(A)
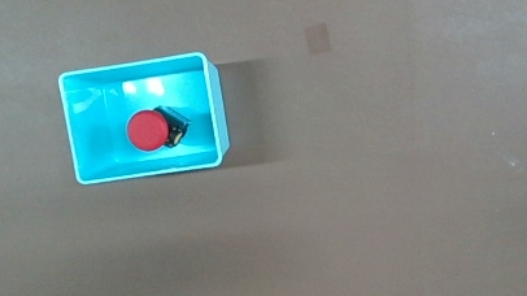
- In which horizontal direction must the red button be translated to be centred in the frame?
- right
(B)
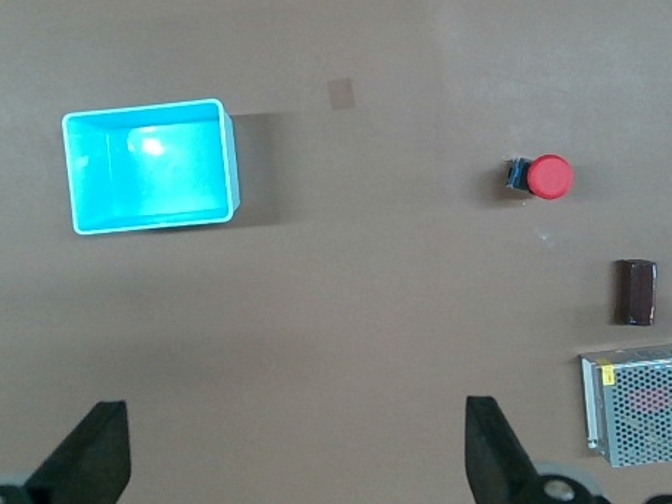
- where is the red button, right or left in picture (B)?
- right
